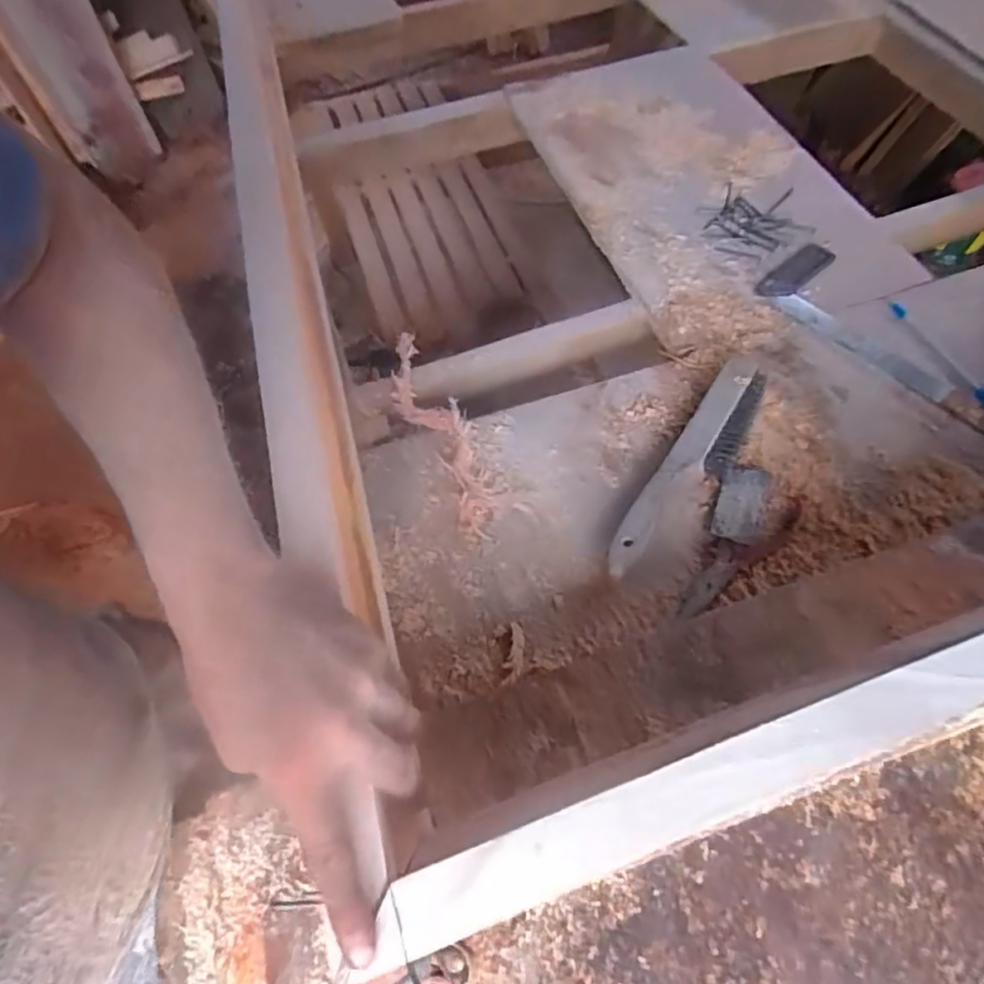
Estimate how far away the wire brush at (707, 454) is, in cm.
48.3
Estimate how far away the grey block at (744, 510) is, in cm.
47.1
